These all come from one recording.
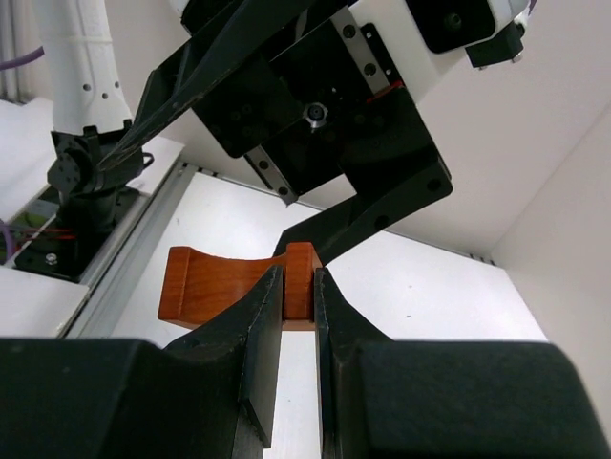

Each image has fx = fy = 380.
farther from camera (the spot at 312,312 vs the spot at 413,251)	spot at 413,251
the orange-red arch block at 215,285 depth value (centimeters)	15.7
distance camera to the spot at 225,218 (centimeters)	61.8
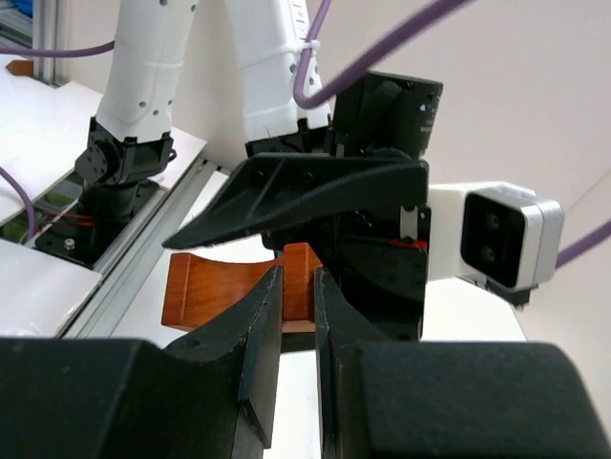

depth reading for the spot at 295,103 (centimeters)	28.3
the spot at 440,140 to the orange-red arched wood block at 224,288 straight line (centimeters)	65.2
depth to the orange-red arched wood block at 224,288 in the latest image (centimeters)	15.8
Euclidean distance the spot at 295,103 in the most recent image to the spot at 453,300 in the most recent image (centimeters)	59.3
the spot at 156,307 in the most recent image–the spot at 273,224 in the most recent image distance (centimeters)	33.3
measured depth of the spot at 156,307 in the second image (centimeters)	44.1
